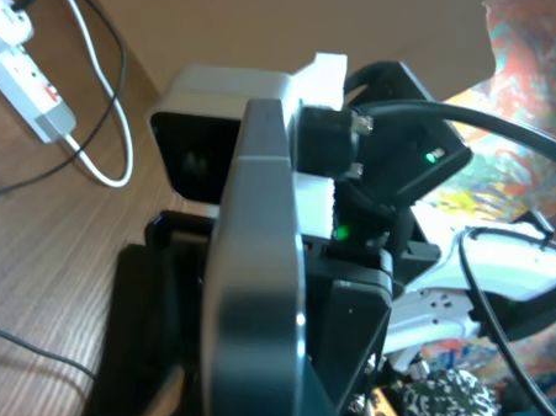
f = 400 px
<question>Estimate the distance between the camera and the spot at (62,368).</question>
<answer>346 millimetres.</answer>
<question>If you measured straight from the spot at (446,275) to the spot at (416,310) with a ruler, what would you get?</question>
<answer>139 millimetres.</answer>
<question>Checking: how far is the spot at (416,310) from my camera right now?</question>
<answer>440 millimetres.</answer>
